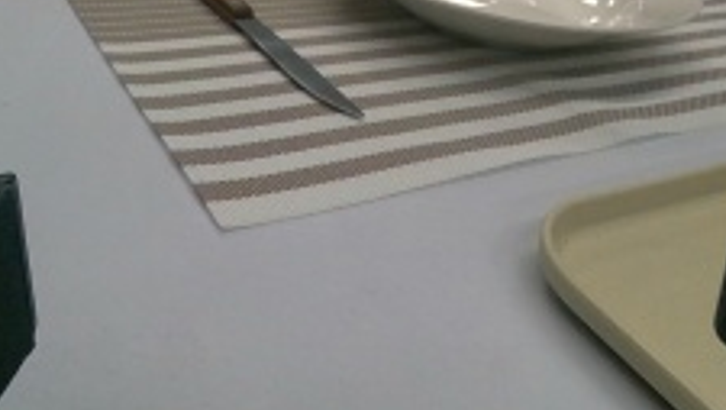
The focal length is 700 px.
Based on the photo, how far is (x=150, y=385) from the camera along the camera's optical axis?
173 mm

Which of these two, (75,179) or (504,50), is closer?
(75,179)

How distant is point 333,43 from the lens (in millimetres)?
363

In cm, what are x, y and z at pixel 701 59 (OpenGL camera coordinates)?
(19.7, 8.5, -42.5)

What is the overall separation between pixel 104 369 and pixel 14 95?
15.3 cm

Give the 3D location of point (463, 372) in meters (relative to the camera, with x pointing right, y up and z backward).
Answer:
(0.026, -0.045, -0.192)

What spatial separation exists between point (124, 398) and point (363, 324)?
68 millimetres

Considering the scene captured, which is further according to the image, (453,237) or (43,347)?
(453,237)

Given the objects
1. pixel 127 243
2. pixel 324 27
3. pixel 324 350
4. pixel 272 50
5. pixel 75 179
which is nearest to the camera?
pixel 324 350

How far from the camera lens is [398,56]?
0.362m

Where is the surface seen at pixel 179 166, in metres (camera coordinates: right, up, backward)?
(-0.067, 0.014, -0.251)

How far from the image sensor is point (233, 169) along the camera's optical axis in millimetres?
254

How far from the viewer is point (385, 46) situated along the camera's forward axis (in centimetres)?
37.1

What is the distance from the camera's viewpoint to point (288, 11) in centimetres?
39.3

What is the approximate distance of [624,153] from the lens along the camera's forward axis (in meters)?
0.313

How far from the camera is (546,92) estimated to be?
1.158 ft

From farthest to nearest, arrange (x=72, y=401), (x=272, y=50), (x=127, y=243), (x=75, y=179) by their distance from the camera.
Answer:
(x=272, y=50) → (x=75, y=179) → (x=127, y=243) → (x=72, y=401)

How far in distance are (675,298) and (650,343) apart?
0.025m

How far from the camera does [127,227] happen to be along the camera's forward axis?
0.219 metres

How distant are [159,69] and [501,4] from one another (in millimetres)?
220

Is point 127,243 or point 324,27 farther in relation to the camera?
point 324,27

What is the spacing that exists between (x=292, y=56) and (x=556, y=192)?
141 mm

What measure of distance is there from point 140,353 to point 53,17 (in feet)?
0.763
